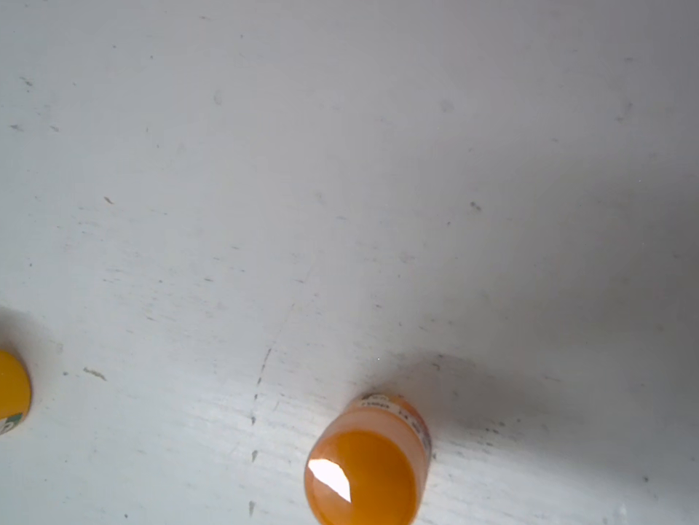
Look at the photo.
[request] Estimate how far from the lens the point at column 689, row 466 is. Answer in inches.
[reply] 5.5 inches
[request] Which of the point at column 553, row 453 and the point at column 162, row 302 is at the greater distance from the camera?
[reply] the point at column 162, row 302
[request] Is the gap between the camera and the point at column 202, row 17 smaller than 3 inches?
[reply] no
[request] Give me the depth of the point at column 283, row 388. Answer in inches.
[reply] 6.7 inches
[request] Give the depth of the point at column 159, row 432 relative to the camera. Answer in inches.
[reply] 7.1 inches
[request] Depth reading at the point at column 198, row 136 (inches)?
[reply] 7.0 inches
